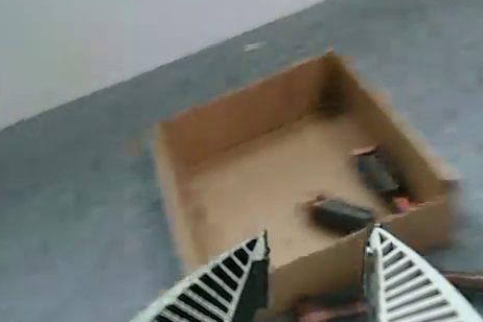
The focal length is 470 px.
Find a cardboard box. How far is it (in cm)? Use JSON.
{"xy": [251, 154], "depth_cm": 37.2}
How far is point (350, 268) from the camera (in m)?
0.273
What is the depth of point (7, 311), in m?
0.333
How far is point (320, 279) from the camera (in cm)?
26.9
